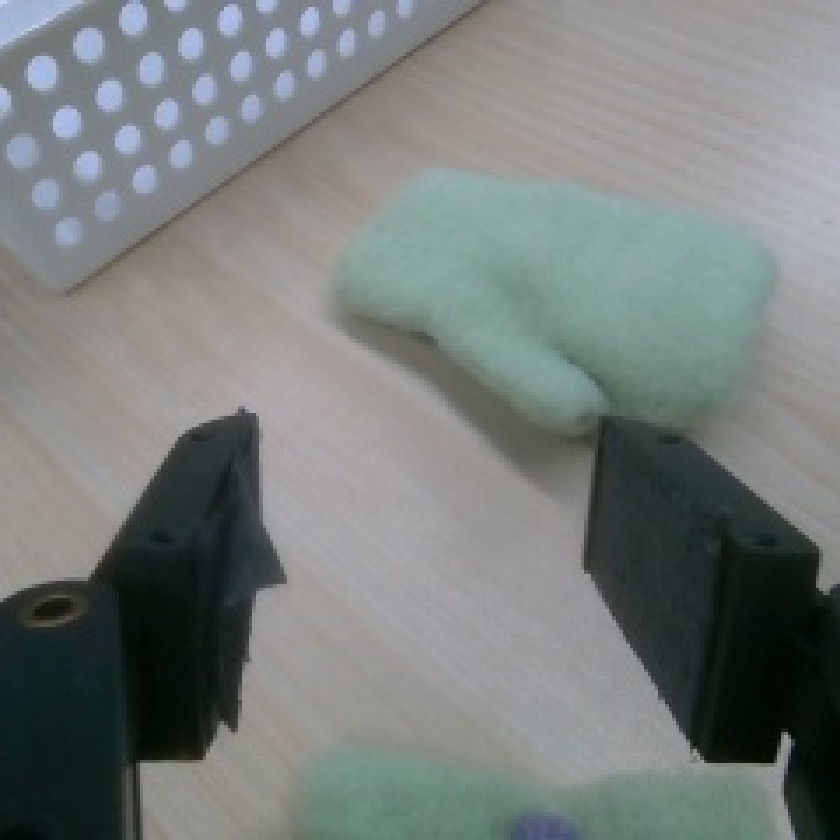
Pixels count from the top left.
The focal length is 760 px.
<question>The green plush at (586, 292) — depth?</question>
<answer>About 20.6cm.</answer>
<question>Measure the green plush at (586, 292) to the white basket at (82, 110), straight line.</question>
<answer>About 14.8cm.</answer>
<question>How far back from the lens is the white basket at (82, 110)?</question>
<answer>About 21.1cm.</answer>
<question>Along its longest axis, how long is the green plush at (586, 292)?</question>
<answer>About 11.6cm.</answer>
